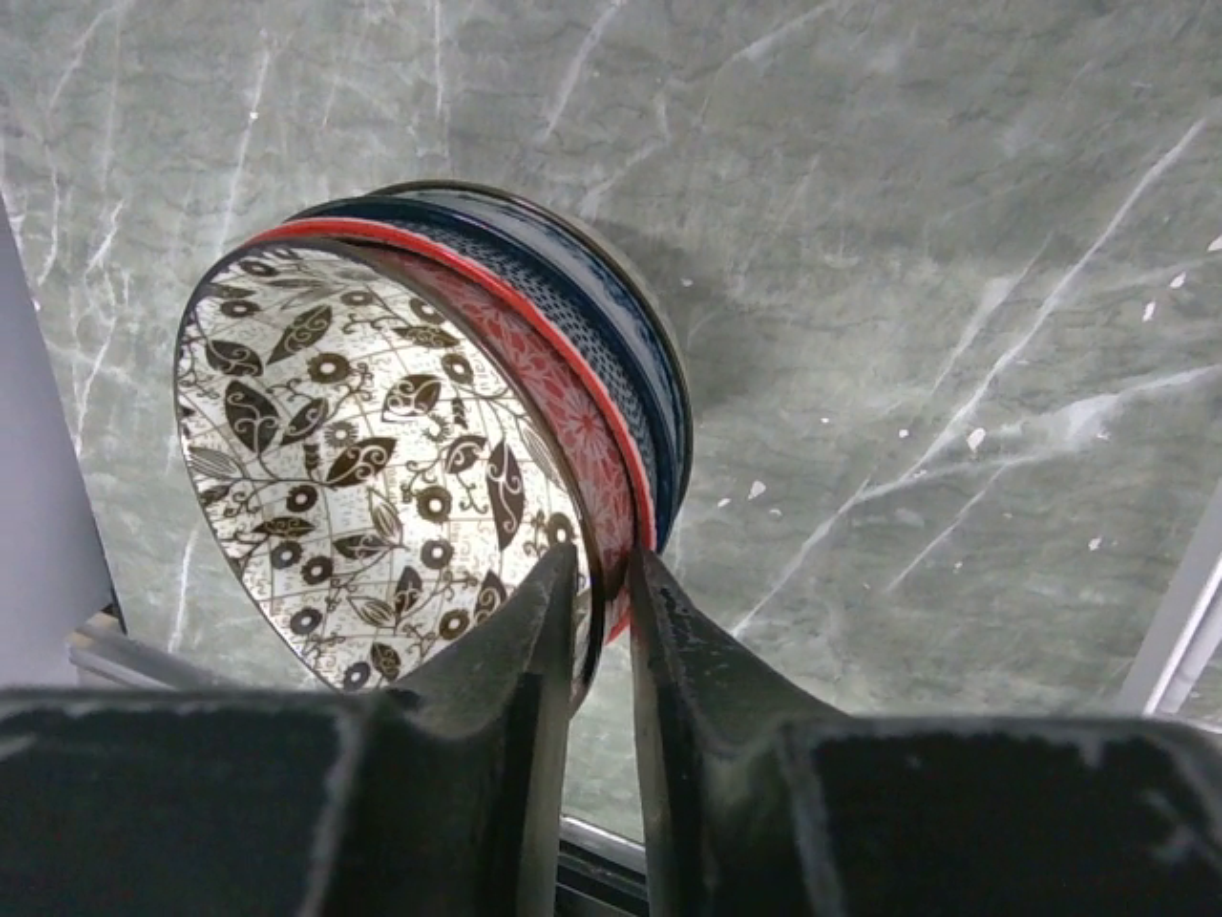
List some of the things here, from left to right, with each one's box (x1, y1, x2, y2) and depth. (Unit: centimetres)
1. dark blue patterned bowl: [290, 197, 685, 550], 13.9 cm
2. red patterned bowl: [374, 239, 638, 642], 13.3 cm

